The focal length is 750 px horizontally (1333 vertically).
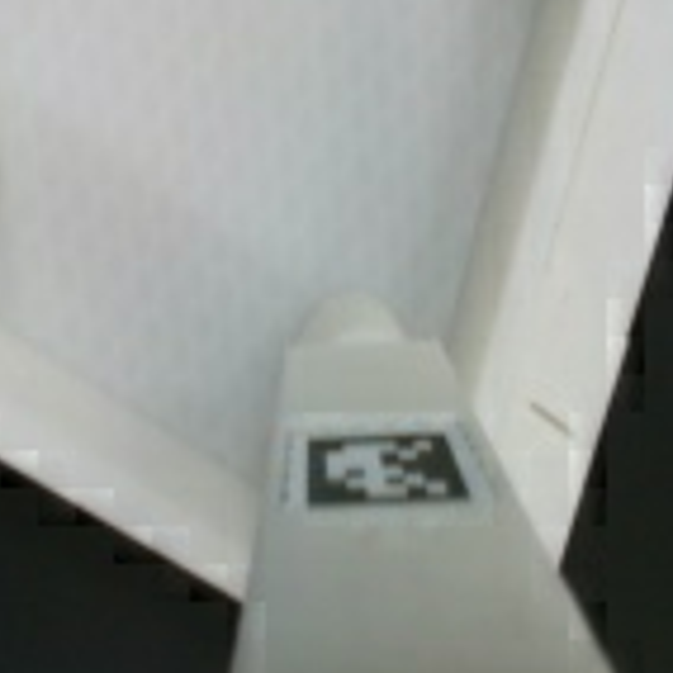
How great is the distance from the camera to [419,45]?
0.174 metres

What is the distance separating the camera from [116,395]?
17.7cm

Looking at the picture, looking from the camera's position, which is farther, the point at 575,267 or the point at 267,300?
the point at 267,300

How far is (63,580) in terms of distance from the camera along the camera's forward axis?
0.600 feet

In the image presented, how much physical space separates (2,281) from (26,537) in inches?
1.40

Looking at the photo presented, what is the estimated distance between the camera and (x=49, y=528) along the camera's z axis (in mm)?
181

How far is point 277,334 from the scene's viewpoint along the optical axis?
17.8 centimetres

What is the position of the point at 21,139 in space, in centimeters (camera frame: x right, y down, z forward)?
(-6.9, -2.4, 16.7)

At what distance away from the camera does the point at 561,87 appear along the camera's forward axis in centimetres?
15.1

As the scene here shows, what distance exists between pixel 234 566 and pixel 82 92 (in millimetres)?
67

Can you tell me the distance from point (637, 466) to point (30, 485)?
6.00 inches

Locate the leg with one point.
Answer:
(405,665)

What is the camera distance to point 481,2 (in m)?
0.174

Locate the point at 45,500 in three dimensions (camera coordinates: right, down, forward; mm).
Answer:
(-70, 22, 180)

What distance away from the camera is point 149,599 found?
18.6 cm

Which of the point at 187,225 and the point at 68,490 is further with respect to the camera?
the point at 187,225
